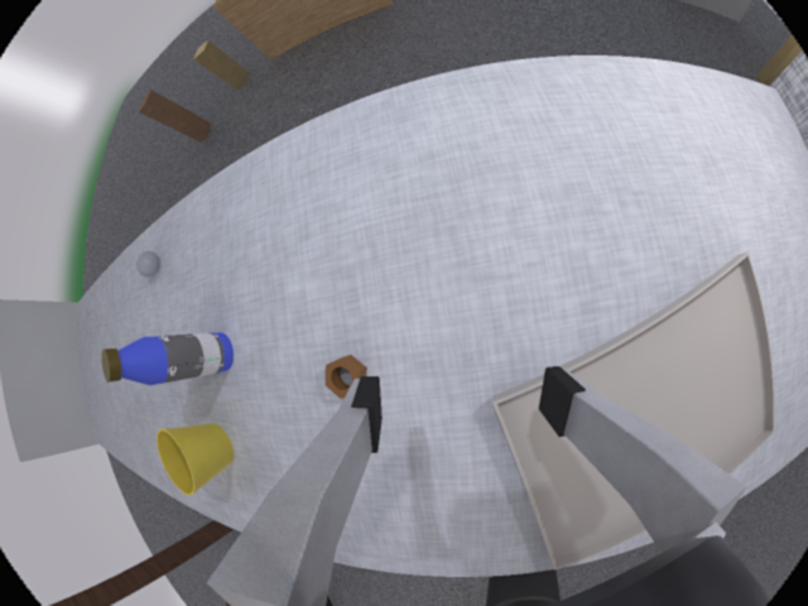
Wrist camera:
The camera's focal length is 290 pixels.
Question: Estimate the left/right move needed to align the gripper with the bottle at 168,357. Use centimetres. Positive means right.
Answer: -25.1

Question: Before approaching point 427,314, how far must I move horizontally and vertically to be lined up, in centimetres? Use signs: + is right and down.
Answer: -1.0, -1.0

Question: Are the jaws nearer the cup at 198,451 or the nut at 335,374?
Answer: nut

Question: What lateral and vertical jog brings the TCP onto the line toward the tray at 659,390, in centimetres? Positive means right and down.
Answer: +18.6, +4.0

Question: Euclidean distance, fingertips → point 445,350, in centimetres?
Answer: 10.3

Question: How much up-down offset separates point 436,519 from the TCP's approach line in the tool frame, in centimetres? Positive means down.
Answer: +18.1

Question: How far does the hand need to go straight ahead to be even with the tray at 659,390, in centimetres?
Answer: 3.9

Question: How far must you still advance to be level with the bottle at 168,357, in centimetres?
Answer: 8.1

